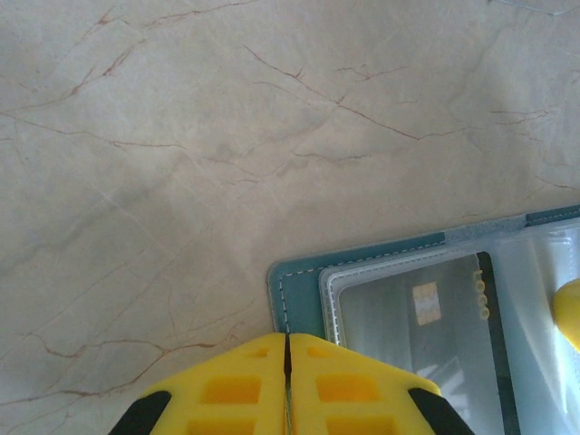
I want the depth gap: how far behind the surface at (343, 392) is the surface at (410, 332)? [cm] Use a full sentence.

The depth gap between the surface at (343, 392) and the farther surface at (410, 332) is 3.2 centimetres.

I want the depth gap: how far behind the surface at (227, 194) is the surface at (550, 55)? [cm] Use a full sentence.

The depth gap between the surface at (227, 194) and the farther surface at (550, 55) is 5.0 centimetres.

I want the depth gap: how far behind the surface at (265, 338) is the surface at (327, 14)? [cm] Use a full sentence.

The depth gap between the surface at (265, 338) and the farther surface at (327, 14) is 2.0 centimetres.

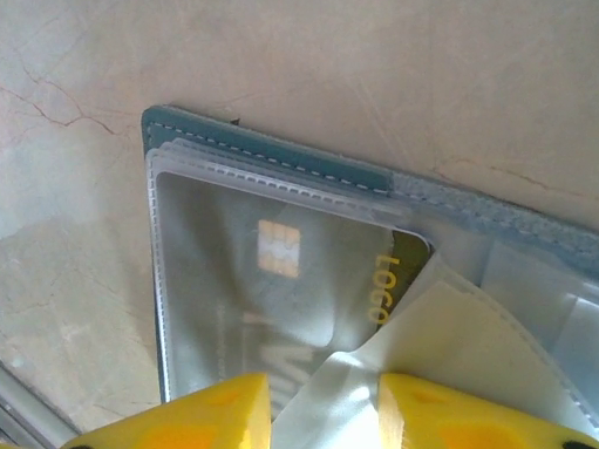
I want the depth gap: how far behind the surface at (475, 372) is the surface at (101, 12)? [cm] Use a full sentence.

The depth gap between the surface at (475, 372) and the farther surface at (101, 12) is 2.7 centimetres.

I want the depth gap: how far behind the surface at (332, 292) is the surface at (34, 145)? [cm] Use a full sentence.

The depth gap between the surface at (332, 292) and the farther surface at (34, 145) is 5.4 centimetres.

